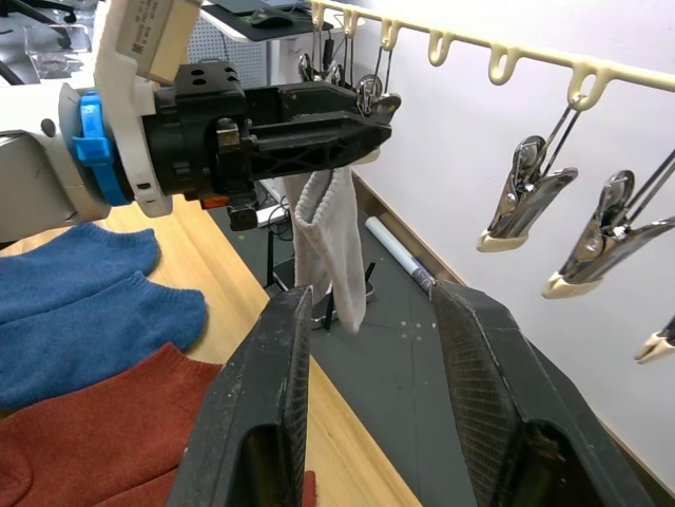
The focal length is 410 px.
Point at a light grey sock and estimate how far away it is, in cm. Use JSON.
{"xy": [327, 242], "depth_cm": 27.7}
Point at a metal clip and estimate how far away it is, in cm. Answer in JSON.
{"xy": [531, 189], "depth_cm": 19.2}
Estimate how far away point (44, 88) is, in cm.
16.7
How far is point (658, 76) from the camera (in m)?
0.135
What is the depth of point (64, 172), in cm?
17.0
